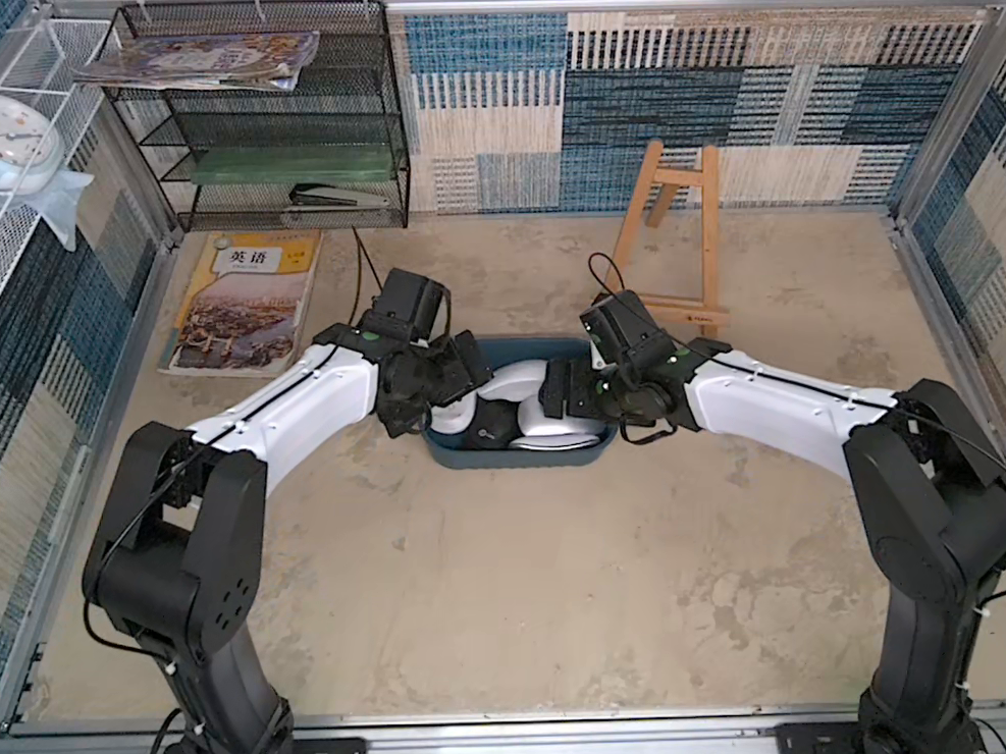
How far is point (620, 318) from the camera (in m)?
0.752
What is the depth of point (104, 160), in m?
1.095
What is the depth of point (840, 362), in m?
1.053
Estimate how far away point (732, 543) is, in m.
0.900
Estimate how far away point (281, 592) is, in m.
0.868
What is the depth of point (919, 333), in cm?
108.9
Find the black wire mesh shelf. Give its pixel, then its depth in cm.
(305, 154), 113.2 cm
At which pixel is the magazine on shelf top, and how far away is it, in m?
(183, 61), 0.884 m
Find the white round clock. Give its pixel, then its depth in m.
(10, 144), 0.764 m
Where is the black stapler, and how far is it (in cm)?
(306, 193), 112.0 cm
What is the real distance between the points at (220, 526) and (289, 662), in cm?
43.4
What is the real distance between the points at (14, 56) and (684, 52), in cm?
81.3
